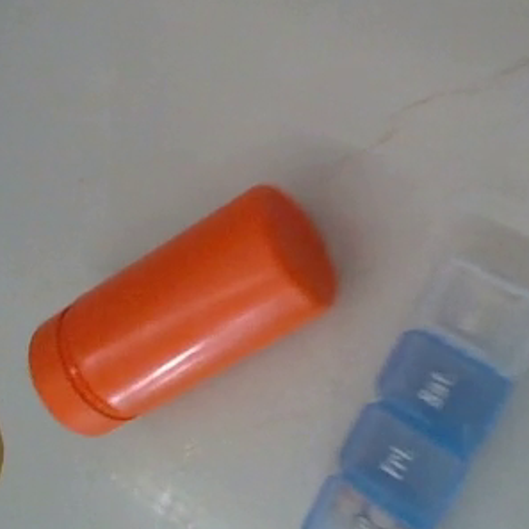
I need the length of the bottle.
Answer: Around 11.7 cm.
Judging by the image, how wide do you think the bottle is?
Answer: Around 4.8 cm.
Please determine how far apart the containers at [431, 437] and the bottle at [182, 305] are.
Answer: Around 9.4 cm.
